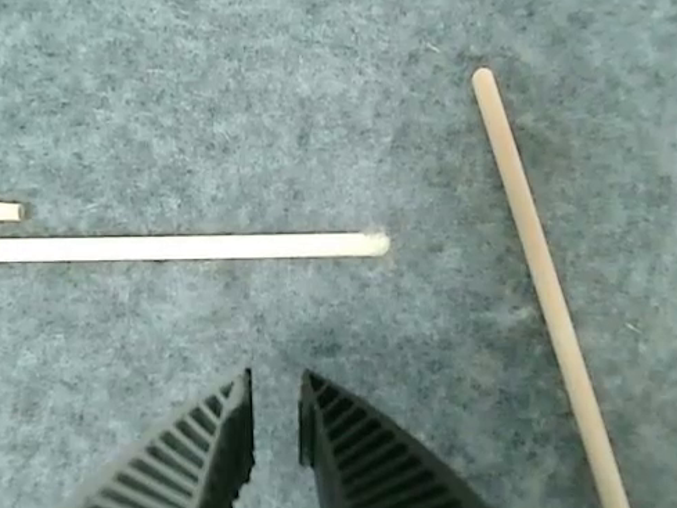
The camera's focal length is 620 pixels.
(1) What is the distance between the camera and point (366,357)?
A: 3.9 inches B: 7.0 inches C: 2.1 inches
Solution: B
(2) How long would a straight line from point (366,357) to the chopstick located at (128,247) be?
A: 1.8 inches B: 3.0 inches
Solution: B
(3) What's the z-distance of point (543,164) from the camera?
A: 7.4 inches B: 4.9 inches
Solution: A
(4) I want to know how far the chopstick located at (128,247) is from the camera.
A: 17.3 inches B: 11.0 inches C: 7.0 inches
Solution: C
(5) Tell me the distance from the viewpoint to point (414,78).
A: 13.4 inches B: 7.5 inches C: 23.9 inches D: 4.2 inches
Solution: B
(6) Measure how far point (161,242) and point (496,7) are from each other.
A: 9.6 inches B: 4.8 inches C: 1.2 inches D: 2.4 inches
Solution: B
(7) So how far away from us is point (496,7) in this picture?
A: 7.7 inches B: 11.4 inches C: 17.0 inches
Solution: A
